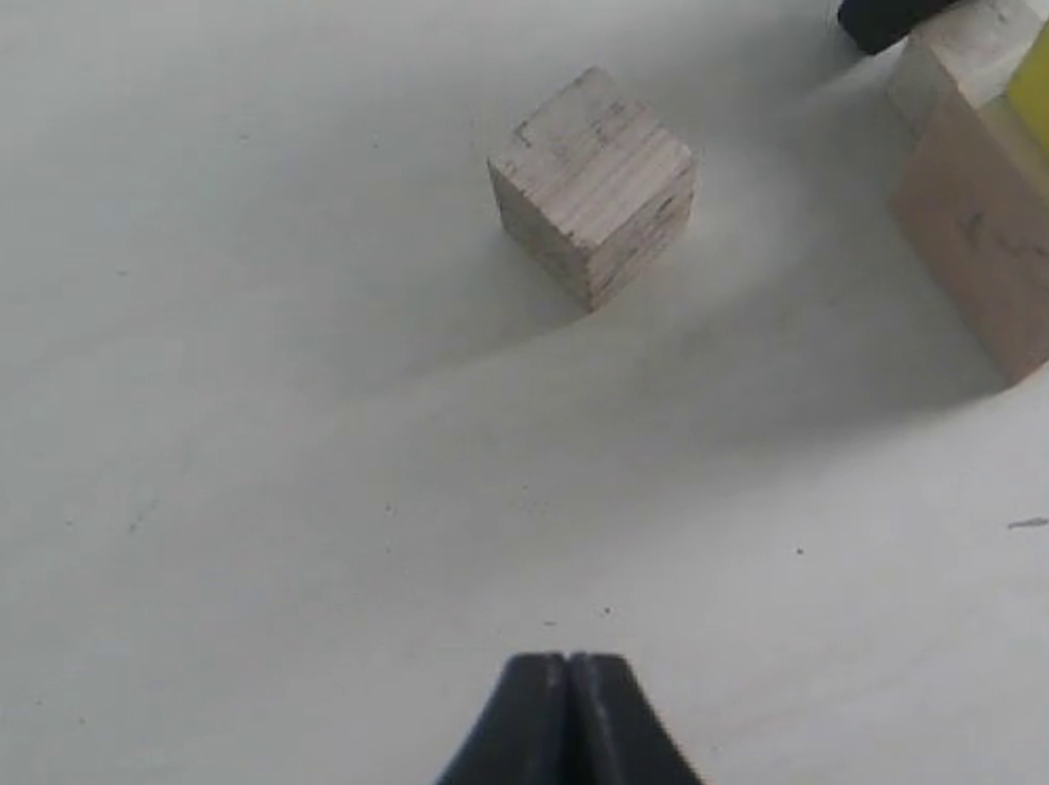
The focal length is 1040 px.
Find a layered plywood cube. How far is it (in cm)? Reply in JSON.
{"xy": [1003, 233], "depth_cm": 32.2}
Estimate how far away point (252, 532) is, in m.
0.366
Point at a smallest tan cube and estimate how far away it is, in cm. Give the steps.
Position in the image: (596, 184)
Endpoints: (528, 120), (659, 252)
Apparent span = √((659 - 528)² + (252 - 120)²) = 186 px
True span ≈ 6.5 cm
Depth = focal length × true span / apparent span = 1040 × 6.5 / 186 = 36.3 cm
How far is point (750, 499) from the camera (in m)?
0.359
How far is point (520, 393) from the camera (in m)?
0.372
